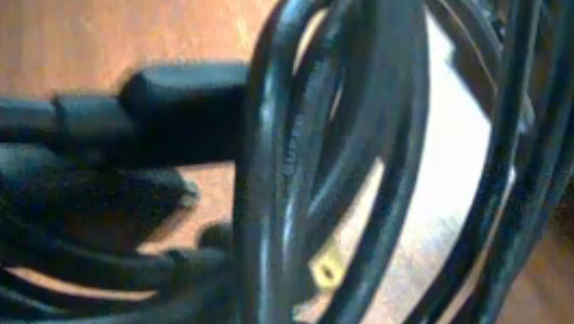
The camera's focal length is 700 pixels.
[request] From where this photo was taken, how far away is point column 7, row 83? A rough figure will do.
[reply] Depth: 59 cm.
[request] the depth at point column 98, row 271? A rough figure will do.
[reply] The camera is 11 cm from point column 98, row 271.
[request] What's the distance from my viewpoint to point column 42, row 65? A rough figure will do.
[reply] It's 59 cm away.
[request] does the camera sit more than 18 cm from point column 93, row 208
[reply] no
